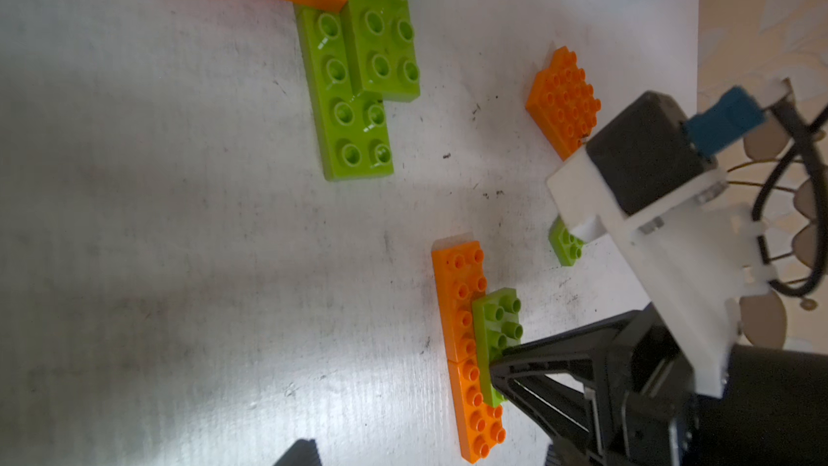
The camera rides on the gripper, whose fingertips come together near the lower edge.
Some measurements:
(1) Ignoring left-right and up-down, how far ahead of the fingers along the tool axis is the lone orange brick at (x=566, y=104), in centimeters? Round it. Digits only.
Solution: 22
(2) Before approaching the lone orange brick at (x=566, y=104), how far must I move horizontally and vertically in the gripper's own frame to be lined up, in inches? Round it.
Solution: right: 4 and up: 3
